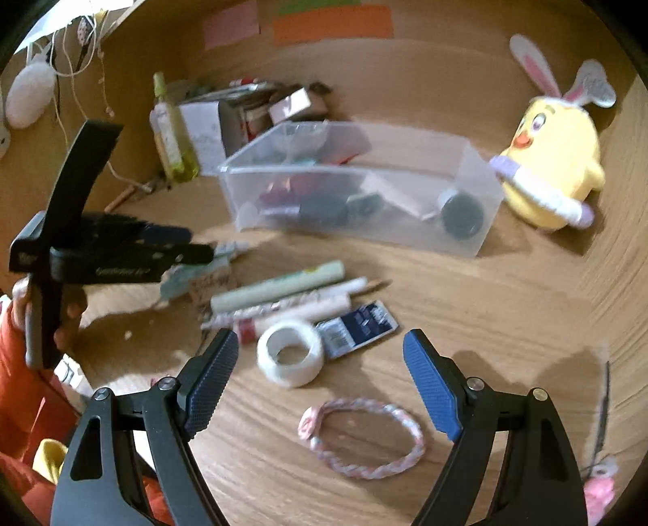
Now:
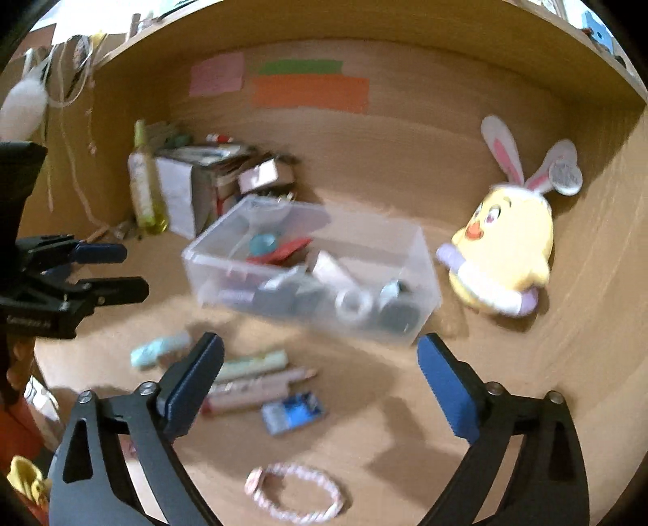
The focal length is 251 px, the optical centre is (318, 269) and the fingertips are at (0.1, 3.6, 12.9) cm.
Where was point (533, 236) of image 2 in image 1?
[581, 141]
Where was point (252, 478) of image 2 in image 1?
[307, 420]
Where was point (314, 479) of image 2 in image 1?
[387, 414]
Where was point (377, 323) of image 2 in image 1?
[438, 232]
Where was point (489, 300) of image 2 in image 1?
[551, 205]
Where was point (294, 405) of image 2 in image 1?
[356, 320]
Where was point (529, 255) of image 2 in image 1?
[581, 158]
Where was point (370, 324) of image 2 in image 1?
[431, 233]
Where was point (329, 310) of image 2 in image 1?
[384, 221]
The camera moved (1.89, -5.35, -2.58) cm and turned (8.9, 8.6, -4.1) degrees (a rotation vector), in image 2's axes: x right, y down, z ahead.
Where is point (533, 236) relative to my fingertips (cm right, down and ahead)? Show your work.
Match in image 1: (581, 141)
Lens distortion: too large to triangulate
Depth ≈ 20.2 cm
Right of the camera ≈ 24.1 cm
Down from the camera ≈ -3.7 cm
From the fingertips = (right, down, depth) - fingertips = (24.1, -3.7, 20.2) - (0.1, 3.6, 12.9) = (24.0, -7.3, 7.3) cm
Between the fingers? no
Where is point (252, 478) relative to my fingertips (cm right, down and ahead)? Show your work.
Match in image 1: (307, 420)
Lens distortion: too large to triangulate
Depth ≈ 12.8 cm
Right of the camera ≈ -4.8 cm
Down from the camera ≈ 15.1 cm
From the fingertips = (right, down, depth) - fingertips = (-4.8, 15.1, 12.8) - (0.1, 3.6, 12.9) = (-4.9, 11.5, -0.1) cm
Between the fingers? no
